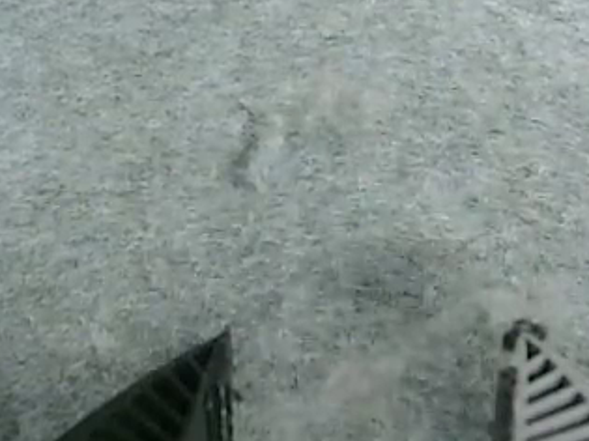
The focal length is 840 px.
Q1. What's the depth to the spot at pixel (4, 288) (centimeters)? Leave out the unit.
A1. 24.3

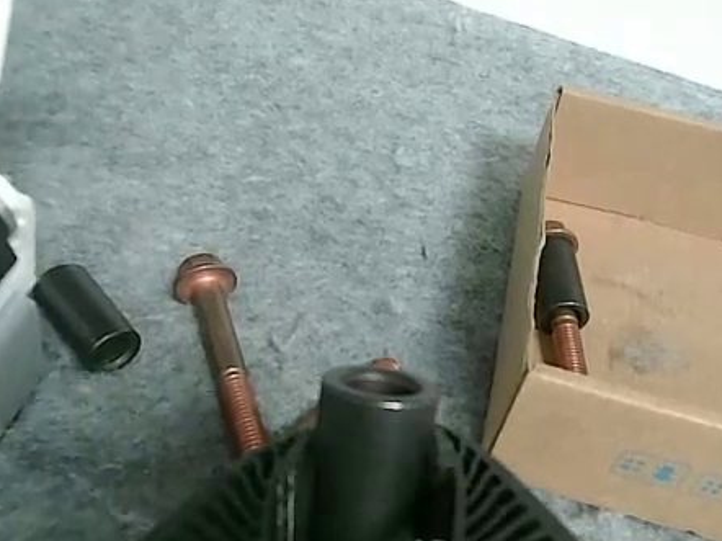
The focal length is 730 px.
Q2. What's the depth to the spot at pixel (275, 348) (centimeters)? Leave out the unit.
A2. 23.9

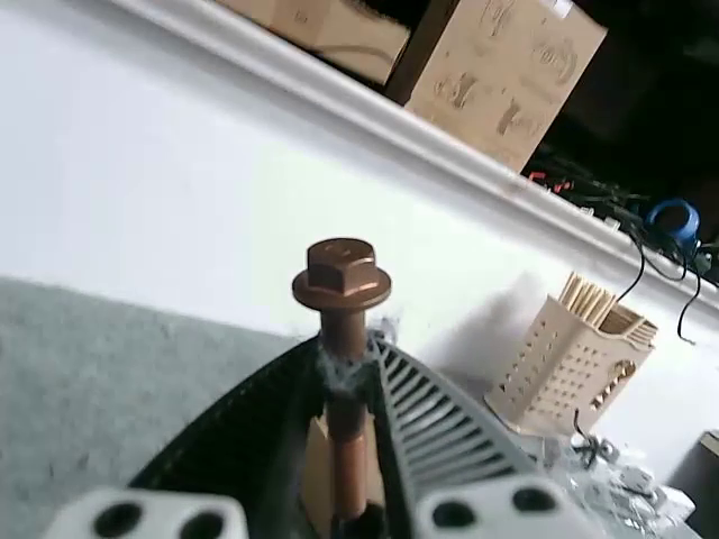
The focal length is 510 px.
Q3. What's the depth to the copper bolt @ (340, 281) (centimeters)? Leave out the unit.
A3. 11.2

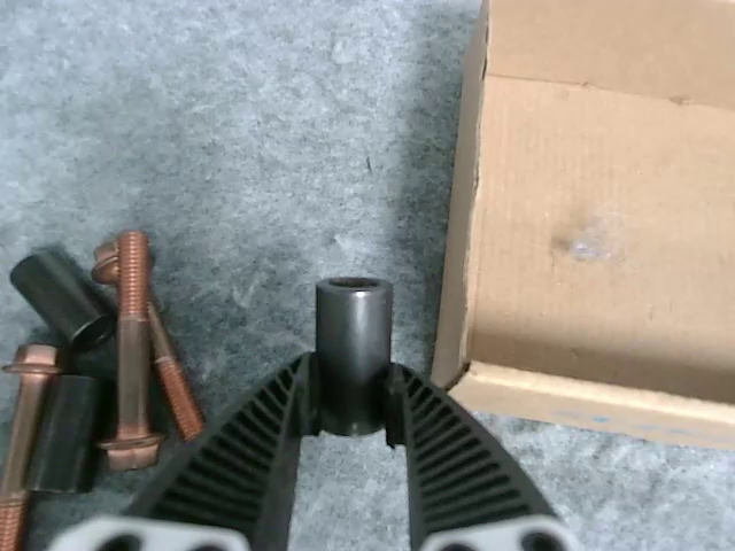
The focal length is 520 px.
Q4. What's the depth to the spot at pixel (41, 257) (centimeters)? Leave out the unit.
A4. 17.4

